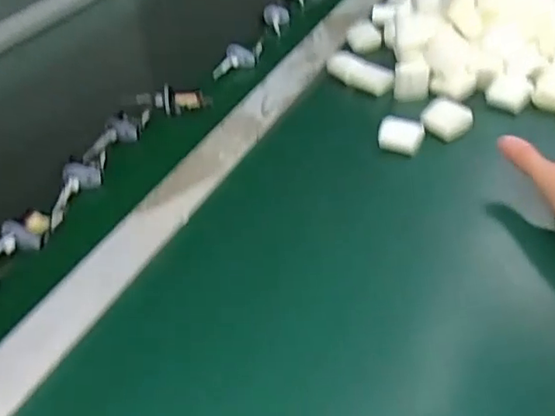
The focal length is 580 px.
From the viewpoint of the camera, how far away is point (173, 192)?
53.5cm

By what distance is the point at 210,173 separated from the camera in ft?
1.832

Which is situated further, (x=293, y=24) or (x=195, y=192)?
(x=293, y=24)

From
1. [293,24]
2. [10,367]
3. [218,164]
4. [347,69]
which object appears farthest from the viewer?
[293,24]

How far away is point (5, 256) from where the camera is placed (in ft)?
1.620

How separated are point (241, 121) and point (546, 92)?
31.2 centimetres

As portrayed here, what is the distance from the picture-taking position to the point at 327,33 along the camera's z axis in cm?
77.2

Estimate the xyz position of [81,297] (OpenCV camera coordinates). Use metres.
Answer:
(-0.149, 0.068, 0.439)

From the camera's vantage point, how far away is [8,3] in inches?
39.78

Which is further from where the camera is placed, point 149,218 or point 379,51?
point 379,51

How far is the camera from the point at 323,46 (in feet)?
2.441

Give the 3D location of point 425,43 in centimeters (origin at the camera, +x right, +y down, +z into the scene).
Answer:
(16.2, -18.1, 64.0)

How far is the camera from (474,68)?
0.620 m

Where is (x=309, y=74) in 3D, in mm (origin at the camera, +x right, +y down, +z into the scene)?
(37, -156, 678)

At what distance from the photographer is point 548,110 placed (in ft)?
1.931

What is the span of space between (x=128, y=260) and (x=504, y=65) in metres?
0.428

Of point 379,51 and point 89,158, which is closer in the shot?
point 89,158

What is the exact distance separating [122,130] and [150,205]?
0.135 meters

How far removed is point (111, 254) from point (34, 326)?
8.1 cm

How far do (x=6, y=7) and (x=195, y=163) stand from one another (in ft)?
2.202

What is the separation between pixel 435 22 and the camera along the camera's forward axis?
0.658 metres

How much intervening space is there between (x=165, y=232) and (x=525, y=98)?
38.5 cm

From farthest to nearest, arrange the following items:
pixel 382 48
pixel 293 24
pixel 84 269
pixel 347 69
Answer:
pixel 293 24, pixel 382 48, pixel 347 69, pixel 84 269
